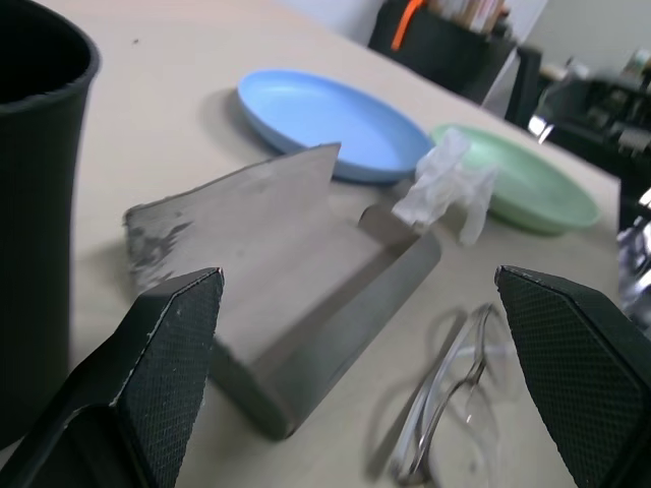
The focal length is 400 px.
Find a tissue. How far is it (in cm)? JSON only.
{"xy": [446, 182], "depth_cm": 29.6}
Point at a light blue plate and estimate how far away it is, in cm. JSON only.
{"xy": [299, 111], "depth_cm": 38.9}
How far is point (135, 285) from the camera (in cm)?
17.4
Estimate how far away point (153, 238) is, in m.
0.165
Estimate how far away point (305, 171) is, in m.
0.245
